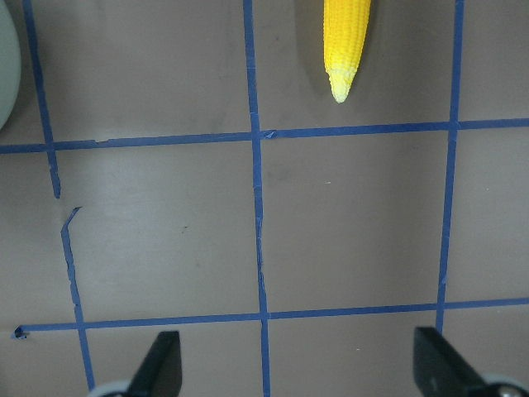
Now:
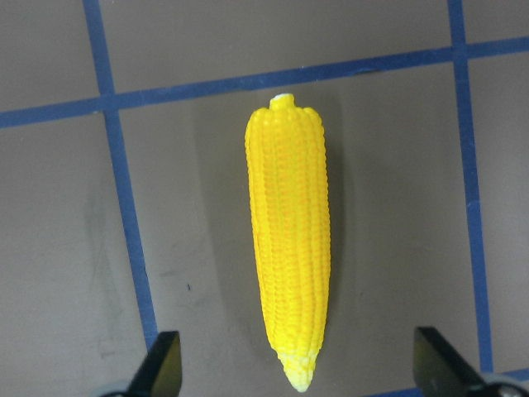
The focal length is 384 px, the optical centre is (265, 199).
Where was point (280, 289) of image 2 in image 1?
[339, 24]
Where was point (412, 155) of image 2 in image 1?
out of view
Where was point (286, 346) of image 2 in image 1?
[337, 62]
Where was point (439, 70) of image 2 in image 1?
out of view
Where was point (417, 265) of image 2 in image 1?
[419, 40]
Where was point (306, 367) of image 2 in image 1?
[346, 81]
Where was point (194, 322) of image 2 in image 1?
[278, 61]
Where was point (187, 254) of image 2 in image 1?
[279, 14]
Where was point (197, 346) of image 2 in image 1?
[278, 78]
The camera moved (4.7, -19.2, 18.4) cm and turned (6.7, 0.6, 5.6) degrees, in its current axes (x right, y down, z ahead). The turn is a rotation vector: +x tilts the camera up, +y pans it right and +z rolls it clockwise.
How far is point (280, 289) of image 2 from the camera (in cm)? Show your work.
Match in image 1: (339, 24)
Lens distortion: small
Corrected for the turn = (339, 24) rotated by (-6.7, -0.6, -5.6) degrees = (317, 70)
Parallax in y = 70 - 289 = -219 px
Pixels from centre = 70 - 199 = -129 px
Depth = (focal length * move down - pixels from centre * move ahead) / parallax = (384 * (-19.2) - (-129) * 18.4) / (-219) = (-7372.8 - (-2373.6)) / (-219) = -4999.2 / (-219) = 22.8 cm
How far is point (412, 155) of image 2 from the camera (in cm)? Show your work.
Match in image 1: out of view, so can't triangulate
Depth by eye ≈ 26.0 cm
